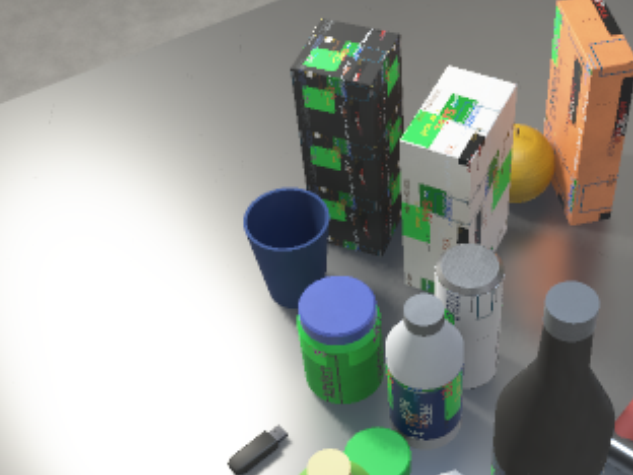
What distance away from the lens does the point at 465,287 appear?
2.714 feet

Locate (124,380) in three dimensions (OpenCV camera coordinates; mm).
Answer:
(-166, 124, 963)

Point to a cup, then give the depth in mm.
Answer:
(289, 228), 1000 mm

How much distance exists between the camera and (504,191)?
0.98 m

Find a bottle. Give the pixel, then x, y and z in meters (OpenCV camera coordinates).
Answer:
(425,374), at (0.081, 0.102, 0.811)

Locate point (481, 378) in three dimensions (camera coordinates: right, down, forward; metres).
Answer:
(0.139, 0.118, 0.912)

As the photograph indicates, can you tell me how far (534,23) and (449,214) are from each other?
425mm

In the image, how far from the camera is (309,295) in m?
0.88

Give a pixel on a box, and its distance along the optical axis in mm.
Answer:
(587,106), 928 mm

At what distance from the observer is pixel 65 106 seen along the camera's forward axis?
121.2 cm

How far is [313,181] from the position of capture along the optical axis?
0.99 meters

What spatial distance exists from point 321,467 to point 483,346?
19.9 cm

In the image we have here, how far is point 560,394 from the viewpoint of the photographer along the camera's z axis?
63.8cm

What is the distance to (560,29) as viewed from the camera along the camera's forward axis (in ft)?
3.17

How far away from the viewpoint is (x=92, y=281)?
3.421 feet
